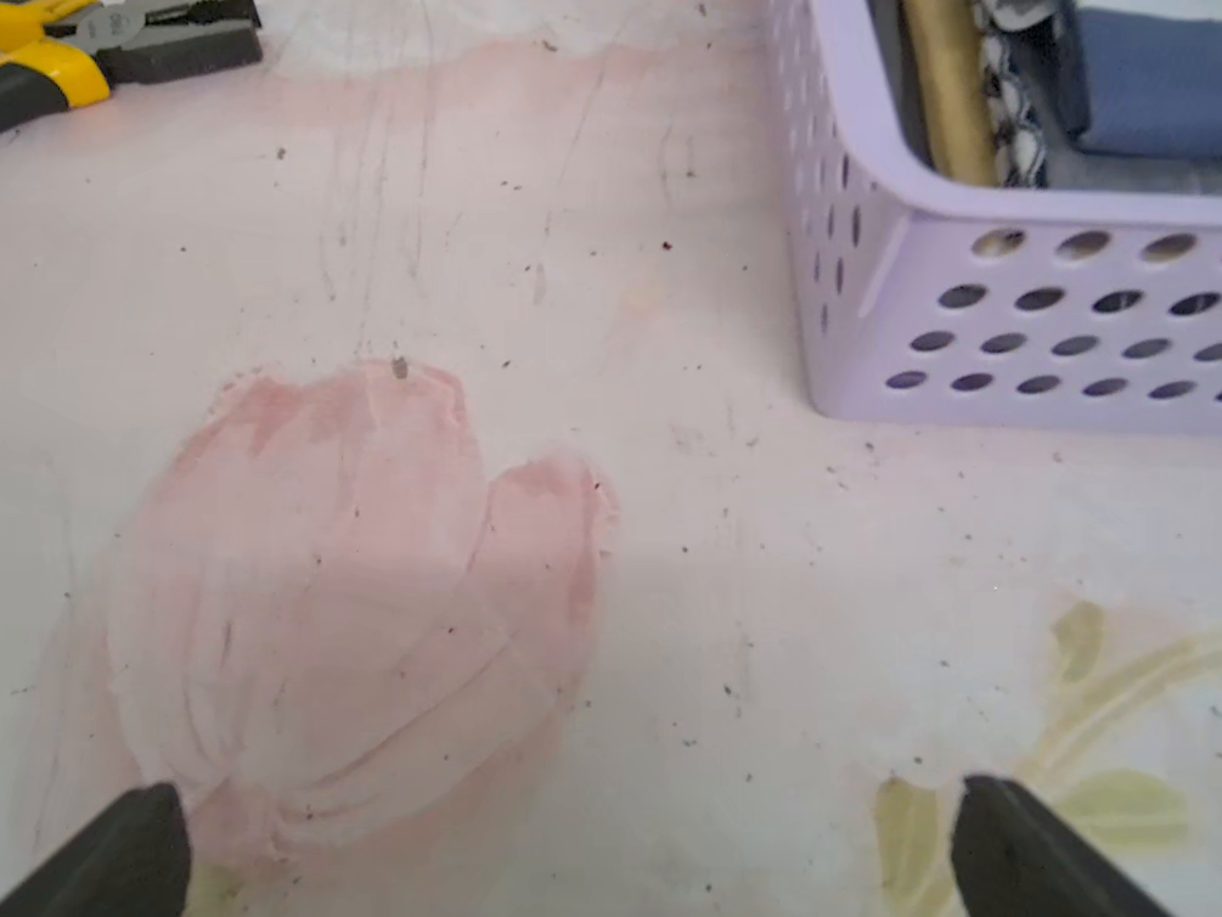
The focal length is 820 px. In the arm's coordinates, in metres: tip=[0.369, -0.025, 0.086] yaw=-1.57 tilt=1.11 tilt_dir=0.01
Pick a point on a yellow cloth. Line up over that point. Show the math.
Yellow cloth: at (938, 5)
Spot straight below the gripper: (582, 900)
Offset right in the image: about 0.099 m
Offset up in the image: about 0.191 m
Image right, in the arm's axes = (cos(yaw), sin(yaw)) = (cos(-1.57), sin(-1.57)) = (0.001, -1.000)
Image up, in the arm's axes = (-sin(yaw), cos(yaw)) = (1.000, 0.001)
Move = offset right * image right + offset up * image up = 0.099 * (0.001, -1.000) + 0.191 * (1.000, 0.001) = (0.191, -0.099) m
New position = tip + move = (0.369, -0.025) + (0.191, -0.099) = (0.560, -0.124) m
Distance to move = sqrt(0.191^2 + (-0.099)^2) = 0.215 m
Lined up before the move (within 0.02 m)? 0.215 >= 0.02, so no
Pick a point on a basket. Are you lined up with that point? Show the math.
Basket: at (1051, 309)
Spot straight below the gripper: (582, 900)
Offset right in the image: about 0.092 m
Offset up in the image: about 0.086 m
Image right, in the arm's axes = (cos(yaw), sin(yaw)) = (cos(-1.57), sin(-1.57)) = (0.001, -1.000)
Image up, in the arm's axes = (-sin(yaw), cos(yaw)) = (1.000, 0.001)
Move = offset right * image right + offset up * image up = 0.092 * (0.001, -1.000) + 0.086 * (1.000, 0.001) = (0.086, -0.092) m
New position = tip + move = (0.369, -0.025) + (0.086, -0.092) = (0.455, -0.117) m
Distance to move = sqrt(0.086^2 + (-0.092)^2) = 0.126 m
Lined up (within 0.02 m)? 0.126 >= 0.02, so no
